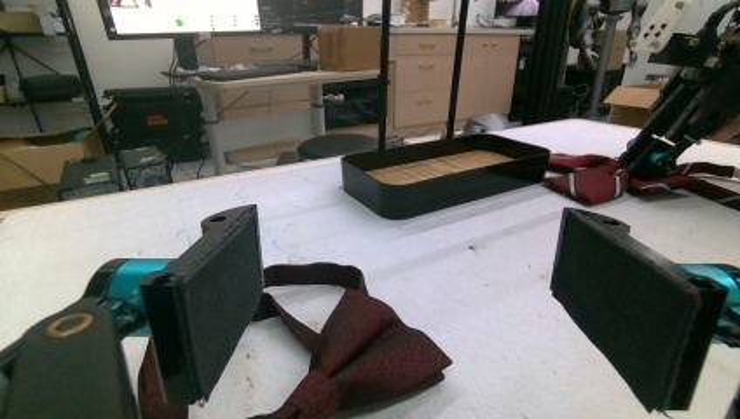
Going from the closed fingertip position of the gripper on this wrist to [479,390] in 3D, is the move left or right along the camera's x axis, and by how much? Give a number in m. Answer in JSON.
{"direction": "right", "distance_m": 0.036}

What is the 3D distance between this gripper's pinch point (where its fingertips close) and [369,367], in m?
0.062

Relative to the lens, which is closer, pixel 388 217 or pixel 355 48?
pixel 388 217

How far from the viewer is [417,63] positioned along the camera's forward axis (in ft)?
9.274

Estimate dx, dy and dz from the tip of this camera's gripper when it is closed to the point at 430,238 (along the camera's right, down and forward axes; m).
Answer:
(0.034, 0.014, 0.165)

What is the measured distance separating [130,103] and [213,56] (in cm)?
58.1

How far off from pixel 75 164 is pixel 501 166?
1618mm

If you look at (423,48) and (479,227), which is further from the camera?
(423,48)

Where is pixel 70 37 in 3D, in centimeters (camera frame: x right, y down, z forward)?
(-128.2, -73.6, 160.8)

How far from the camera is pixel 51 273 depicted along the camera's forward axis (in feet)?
0.796

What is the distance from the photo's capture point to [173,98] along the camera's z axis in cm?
231.4

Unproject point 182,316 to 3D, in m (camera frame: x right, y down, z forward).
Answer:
(-0.033, 0.019, 0.067)

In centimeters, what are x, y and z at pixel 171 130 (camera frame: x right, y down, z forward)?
(-125.9, -50.5, 239.2)

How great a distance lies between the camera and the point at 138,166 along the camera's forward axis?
4.774 feet

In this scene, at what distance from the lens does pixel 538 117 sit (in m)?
2.093

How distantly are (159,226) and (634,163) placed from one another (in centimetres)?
43.6

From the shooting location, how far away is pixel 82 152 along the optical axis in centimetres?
195.6

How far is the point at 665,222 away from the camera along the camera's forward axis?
29.9 centimetres

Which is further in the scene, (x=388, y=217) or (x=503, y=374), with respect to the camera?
(x=388, y=217)

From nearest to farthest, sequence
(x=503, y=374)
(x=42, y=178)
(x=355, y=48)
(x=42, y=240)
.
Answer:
(x=503, y=374) < (x=42, y=240) < (x=355, y=48) < (x=42, y=178)

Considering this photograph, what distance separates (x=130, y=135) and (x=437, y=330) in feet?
8.761

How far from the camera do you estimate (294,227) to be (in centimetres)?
29.6

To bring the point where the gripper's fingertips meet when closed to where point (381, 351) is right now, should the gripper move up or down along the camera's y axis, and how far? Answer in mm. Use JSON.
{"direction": "down", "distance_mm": 50}

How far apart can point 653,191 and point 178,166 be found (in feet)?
8.607

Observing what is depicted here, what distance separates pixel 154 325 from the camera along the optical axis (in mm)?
67

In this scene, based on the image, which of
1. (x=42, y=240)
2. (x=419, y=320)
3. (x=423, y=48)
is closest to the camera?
(x=419, y=320)

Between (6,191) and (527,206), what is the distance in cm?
250.6
